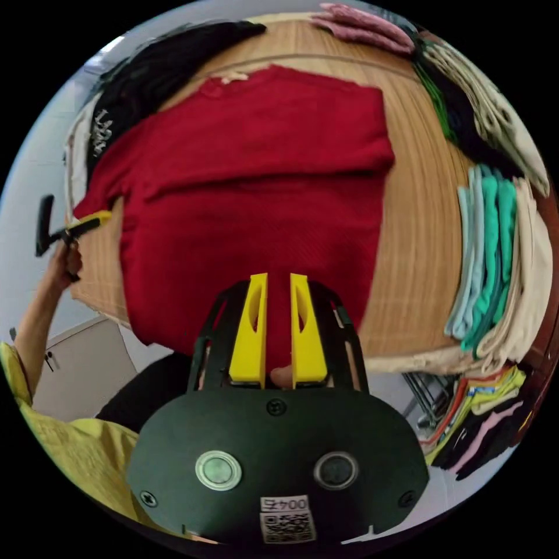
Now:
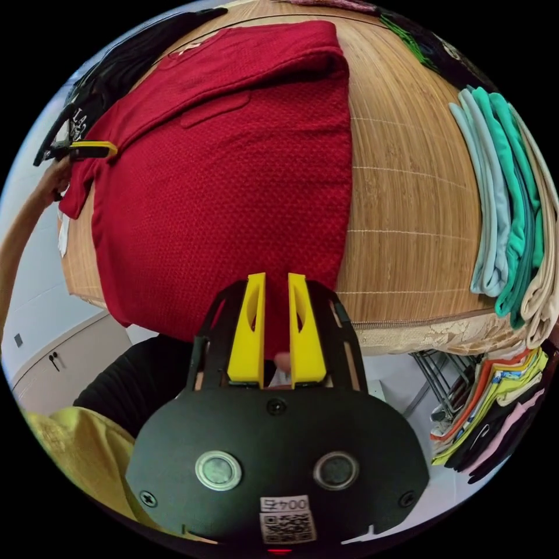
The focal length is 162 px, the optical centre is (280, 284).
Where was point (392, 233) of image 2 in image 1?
[391, 295]
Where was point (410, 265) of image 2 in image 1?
[402, 316]
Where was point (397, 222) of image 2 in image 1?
[396, 287]
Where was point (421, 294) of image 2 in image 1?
[408, 335]
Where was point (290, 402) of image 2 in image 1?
on the gripper
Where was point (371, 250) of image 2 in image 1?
[375, 307]
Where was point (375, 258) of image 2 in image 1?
[377, 313]
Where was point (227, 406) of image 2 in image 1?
on the gripper
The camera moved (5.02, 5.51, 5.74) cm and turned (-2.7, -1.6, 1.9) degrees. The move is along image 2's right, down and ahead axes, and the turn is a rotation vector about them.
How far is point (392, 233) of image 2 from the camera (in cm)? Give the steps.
Same point in image 1: (391, 295)
Lens distortion: too large to triangulate
Depth: about 14.3 cm
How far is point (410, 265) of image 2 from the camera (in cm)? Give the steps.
Same point in image 1: (402, 316)
Lens distortion: too large to triangulate
Depth: about 14.6 cm
